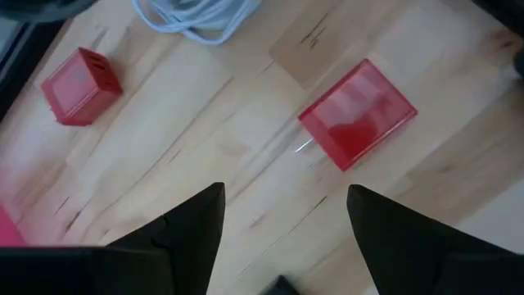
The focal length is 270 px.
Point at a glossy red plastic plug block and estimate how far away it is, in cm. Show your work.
Location: (363, 109)
Opposite edges: (321, 146), (392, 84)
Apparent size = √((392 - 321)² + (146 - 84)²) = 94 px
Physical size ≈ 5.7 cm
Distance = focal length · physical size / apparent size = 270 · 5.7 / 94 = 16.4 cm
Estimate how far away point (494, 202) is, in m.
0.17
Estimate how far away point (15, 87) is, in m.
0.28
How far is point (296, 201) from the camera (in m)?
0.20
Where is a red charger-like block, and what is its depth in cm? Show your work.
Location: (83, 89)
Opposite edges: (54, 114), (108, 63)
Apparent size = √((108 - 54)² + (114 - 63)²) = 74 px
Physical size ≈ 6.6 cm
Distance = focal length · physical size / apparent size = 270 · 6.6 / 74 = 24.1 cm
